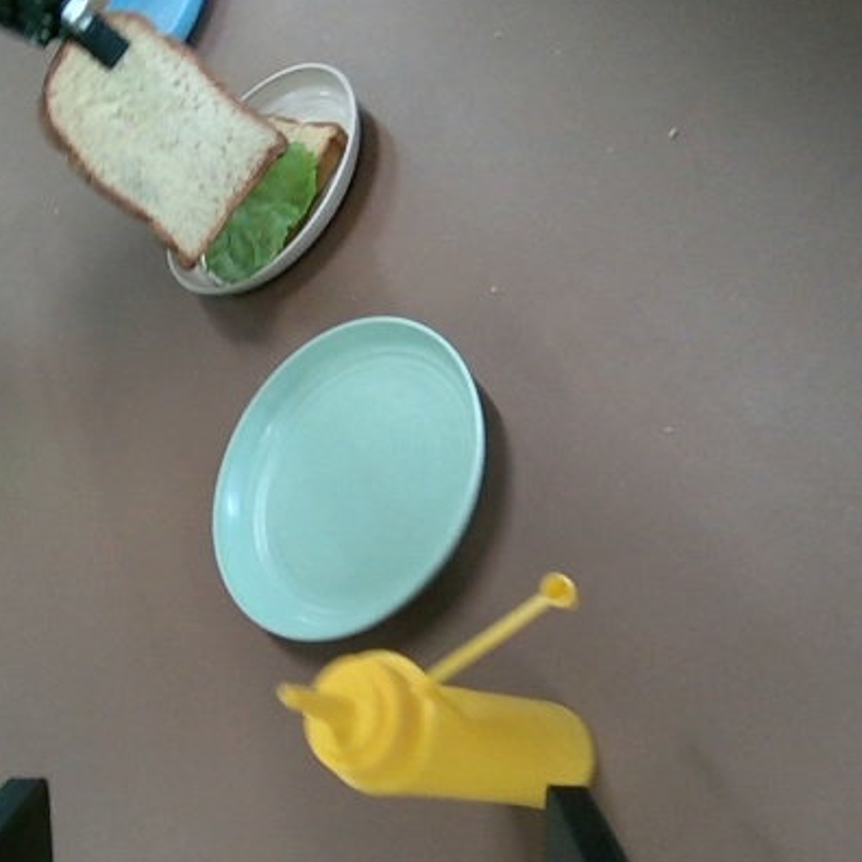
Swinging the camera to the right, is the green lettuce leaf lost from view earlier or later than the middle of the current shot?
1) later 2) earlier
2) earlier

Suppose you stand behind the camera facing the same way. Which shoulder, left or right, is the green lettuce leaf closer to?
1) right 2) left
2) left

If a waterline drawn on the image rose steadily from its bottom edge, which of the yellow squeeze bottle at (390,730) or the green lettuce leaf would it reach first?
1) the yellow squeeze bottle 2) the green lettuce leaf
1) the yellow squeeze bottle

